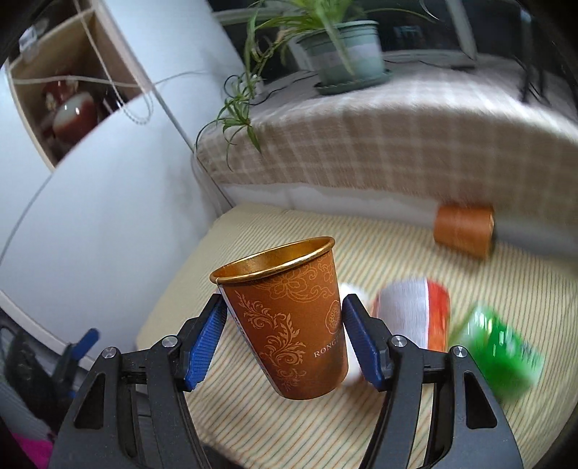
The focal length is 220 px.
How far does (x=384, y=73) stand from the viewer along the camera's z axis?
269 mm

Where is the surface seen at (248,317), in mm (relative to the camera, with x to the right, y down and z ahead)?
(-15, 33, 89)

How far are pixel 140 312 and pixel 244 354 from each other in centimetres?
37.4

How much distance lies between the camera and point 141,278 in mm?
469

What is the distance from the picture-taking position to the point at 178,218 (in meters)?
0.528

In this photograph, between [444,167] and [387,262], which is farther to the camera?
[387,262]

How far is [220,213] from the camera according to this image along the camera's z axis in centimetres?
60.5

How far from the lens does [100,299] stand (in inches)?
15.09

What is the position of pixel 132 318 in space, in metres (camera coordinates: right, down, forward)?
(-0.396, 0.205, 0.452)

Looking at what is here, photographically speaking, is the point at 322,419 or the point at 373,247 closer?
the point at 322,419

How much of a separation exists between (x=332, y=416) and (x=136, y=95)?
69.7 centimetres

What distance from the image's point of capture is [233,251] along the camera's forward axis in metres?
0.447

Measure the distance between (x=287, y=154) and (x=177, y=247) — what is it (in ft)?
1.237

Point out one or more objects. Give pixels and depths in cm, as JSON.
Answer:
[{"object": "brown paper cup", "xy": [289, 320], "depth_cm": 8.6}]

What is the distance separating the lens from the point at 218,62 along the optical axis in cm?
47.6

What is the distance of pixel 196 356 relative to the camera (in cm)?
6.7

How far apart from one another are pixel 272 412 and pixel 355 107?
0.387 metres

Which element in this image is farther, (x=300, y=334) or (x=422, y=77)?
(x=422, y=77)
